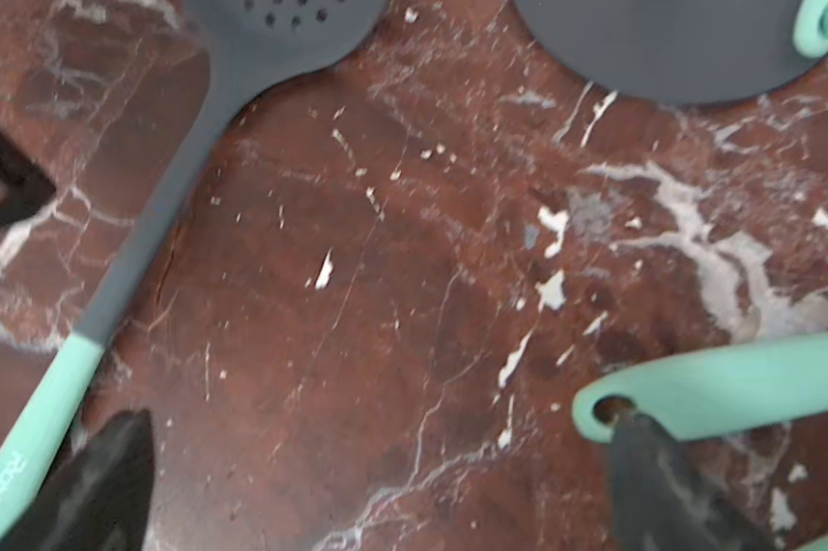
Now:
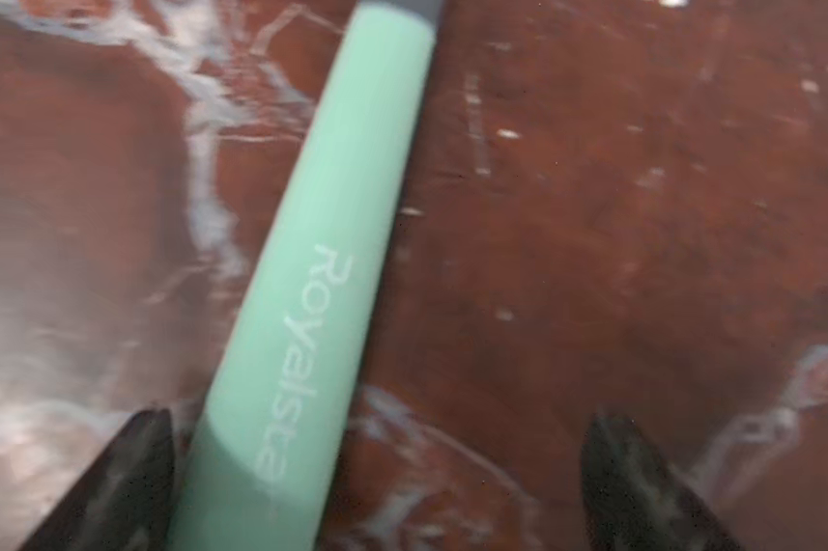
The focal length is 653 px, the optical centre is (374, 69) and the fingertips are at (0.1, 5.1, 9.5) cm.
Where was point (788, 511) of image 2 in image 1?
out of view
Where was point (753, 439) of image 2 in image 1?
[335, 547]
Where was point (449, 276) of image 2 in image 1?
[185, 457]
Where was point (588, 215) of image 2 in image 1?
[259, 417]
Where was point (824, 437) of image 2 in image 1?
[378, 545]
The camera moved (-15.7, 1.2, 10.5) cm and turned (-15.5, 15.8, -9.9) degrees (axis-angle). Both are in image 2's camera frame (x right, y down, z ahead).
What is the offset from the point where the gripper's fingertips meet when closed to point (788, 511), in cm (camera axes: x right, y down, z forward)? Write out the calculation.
Match in image 1: out of view, so can't triangulate
Depth ~ 11.2 cm
Right of the camera ~ 7.1 cm
Down from the camera ~ 7.1 cm
From the fingertips = (right, down, depth) - fingertips = (7.1, 7.1, 11.2) - (0.1, 5.1, 9.5) = (7.0, 2.0, 1.7) cm
Between the fingers? no
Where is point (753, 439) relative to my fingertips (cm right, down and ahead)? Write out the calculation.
Match in image 1: (335, 547)
Lens distortion: small
With the camera's turn undone = (335, 547) rotated by (15.5, -15.8, 9.9) degrees = (102, 311)
Disparity in x = 102 - 753 = -651 px
Pixels from centre = 102 - 374 = -272 px
Depth = (focal length * move right - pixels from centre * move ahead) / disparity = (653 * (-15.7) - (-272) * 10.5) / (-651) = (-10252.1 - (-2856)) / (-651) = -7396.1 / (-651) = 11.4 cm
Right of the camera ~ 6.6 cm
Down from the camera ~ 6.0 cm
From the fingertips = (right, down, depth) - fingertips = (6.6, 6.0, 11.4) - (0.1, 5.1, 9.5) = (6.5, 0.9, 1.9) cm
Between the fingers? no
